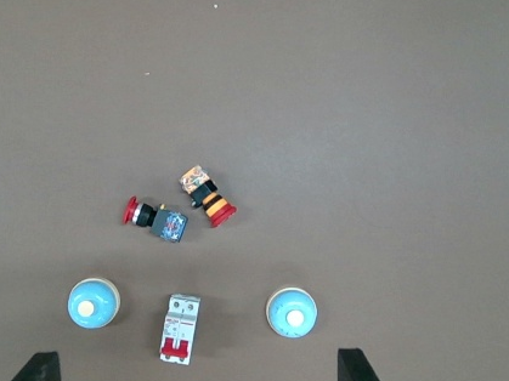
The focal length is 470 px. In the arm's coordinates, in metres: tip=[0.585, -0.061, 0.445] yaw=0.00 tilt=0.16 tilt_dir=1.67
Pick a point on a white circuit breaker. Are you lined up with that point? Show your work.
White circuit breaker: at (176, 342)
Spot straight below the gripper: (224, 248)
Offset right in the picture ~ -0.056 m
Offset up in the picture ~ -0.103 m
Picture right, in the arm's axes = (cos(yaw), sin(yaw)) = (cos(0.00), sin(0.00)) = (1.000, 0.000)
Picture up, in the arm's axes = (-sin(yaw), cos(yaw)) = (0.000, 1.000)
Move = offset right * picture right + offset up * picture up = -0.056 * (1.000, 0.000) + (-0.103) * (0.000, 1.000) = (-0.056, -0.103) m
Goal = tip + move = (0.585, -0.061) + (-0.056, -0.103) = (0.529, -0.164) m
Length of the move = sqrt((-0.056)**2 + (-0.103)**2) = 0.117 m
Lined up (within 0.02 m)? 0.117 >= 0.02, so no
